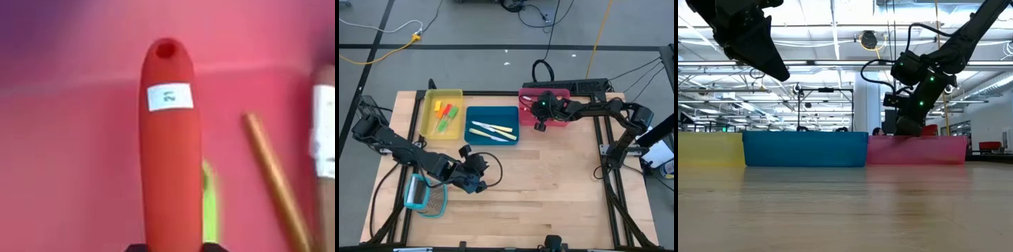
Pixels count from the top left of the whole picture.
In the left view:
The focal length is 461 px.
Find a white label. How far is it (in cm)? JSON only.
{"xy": [166, 96], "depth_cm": 10.2}
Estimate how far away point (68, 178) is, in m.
0.144
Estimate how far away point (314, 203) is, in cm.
17.0
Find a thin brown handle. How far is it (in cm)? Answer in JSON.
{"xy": [280, 196], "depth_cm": 16.4}
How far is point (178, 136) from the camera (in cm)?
10.0
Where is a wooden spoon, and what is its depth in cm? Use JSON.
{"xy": [329, 182], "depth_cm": 16.9}
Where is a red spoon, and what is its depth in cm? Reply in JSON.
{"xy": [166, 196], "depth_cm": 9.8}
